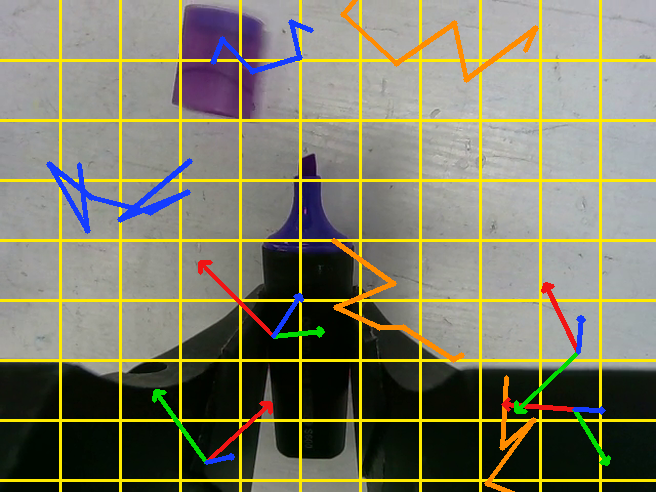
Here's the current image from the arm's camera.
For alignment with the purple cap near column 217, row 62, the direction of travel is left.
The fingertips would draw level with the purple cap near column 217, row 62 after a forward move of 0.04 m.
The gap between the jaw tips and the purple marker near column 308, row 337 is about 0.03 m.
